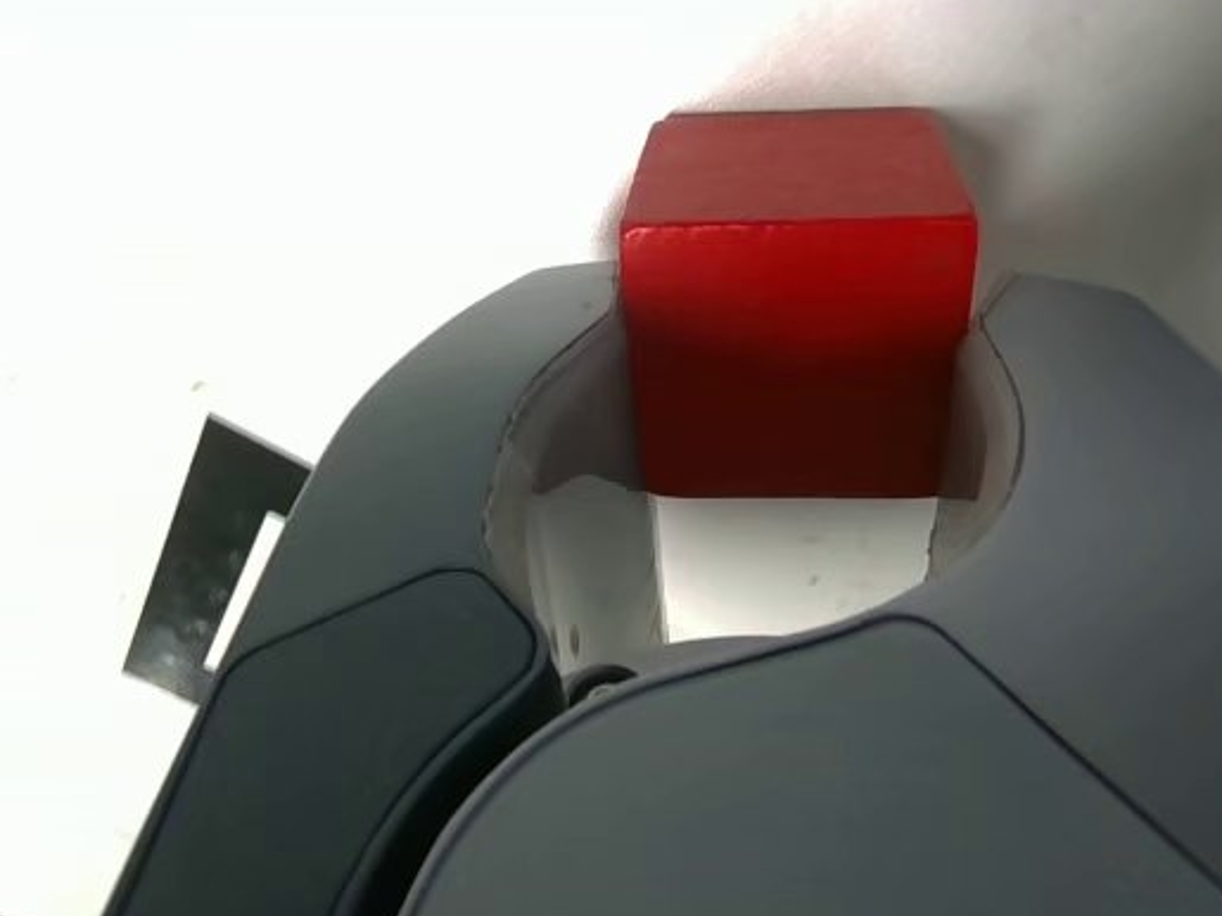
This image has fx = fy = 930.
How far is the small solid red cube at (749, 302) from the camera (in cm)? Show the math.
Actual size ≈ 3.9 cm
Endpoints: (622, 302), (969, 302)
Size in the image = 969 - 622 = 347 px
Distance from the camera = focal length · actual size / size in the image = 930 · 3.9 / 347 = 10.5 cm
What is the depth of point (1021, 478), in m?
0.074
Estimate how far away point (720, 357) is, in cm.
10.9
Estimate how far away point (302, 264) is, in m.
0.166
